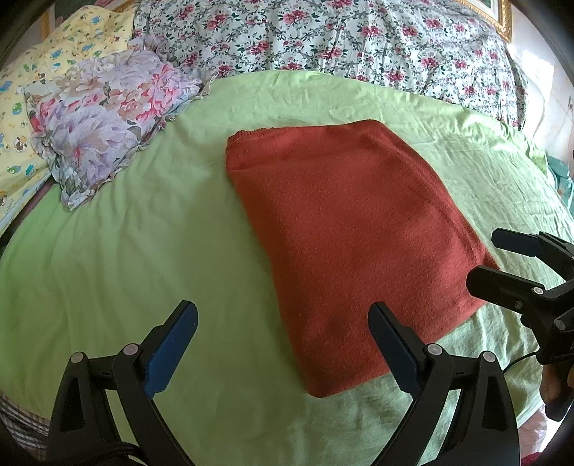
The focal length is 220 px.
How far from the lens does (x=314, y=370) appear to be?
123 millimetres

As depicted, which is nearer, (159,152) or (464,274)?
(464,274)

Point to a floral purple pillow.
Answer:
(104, 111)

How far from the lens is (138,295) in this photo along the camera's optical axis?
177 mm

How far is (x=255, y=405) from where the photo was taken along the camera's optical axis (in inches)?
5.12

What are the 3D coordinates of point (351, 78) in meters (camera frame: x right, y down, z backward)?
(0.169, -0.395, -0.419)

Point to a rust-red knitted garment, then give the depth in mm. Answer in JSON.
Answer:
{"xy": [344, 222], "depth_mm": 180}

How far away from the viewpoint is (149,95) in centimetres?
30.5

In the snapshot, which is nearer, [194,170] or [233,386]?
[233,386]

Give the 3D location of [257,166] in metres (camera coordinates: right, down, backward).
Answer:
(-0.029, -0.085, -0.249)

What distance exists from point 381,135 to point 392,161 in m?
0.057

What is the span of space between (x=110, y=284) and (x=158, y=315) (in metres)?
0.075

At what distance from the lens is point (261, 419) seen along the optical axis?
0.405 feet

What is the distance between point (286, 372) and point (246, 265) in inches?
3.92

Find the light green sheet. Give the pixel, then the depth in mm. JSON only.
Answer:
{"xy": [143, 229], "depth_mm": 225}

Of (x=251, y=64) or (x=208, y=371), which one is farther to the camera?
(x=251, y=64)

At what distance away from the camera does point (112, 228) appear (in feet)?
0.746

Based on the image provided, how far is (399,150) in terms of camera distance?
242 mm

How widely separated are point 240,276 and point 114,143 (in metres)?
0.333

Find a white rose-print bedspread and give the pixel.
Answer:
(323, 39)

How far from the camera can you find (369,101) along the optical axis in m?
0.386
